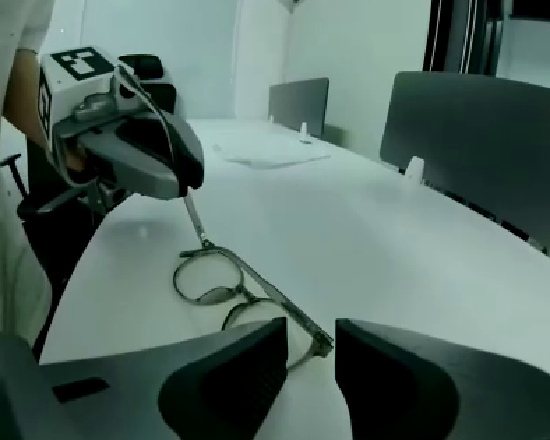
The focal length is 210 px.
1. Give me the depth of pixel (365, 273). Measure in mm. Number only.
192
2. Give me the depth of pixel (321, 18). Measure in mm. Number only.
969
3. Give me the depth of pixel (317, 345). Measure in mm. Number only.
136
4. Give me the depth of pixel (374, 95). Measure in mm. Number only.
765
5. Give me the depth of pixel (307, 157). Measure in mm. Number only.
566
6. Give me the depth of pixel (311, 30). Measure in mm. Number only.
1085
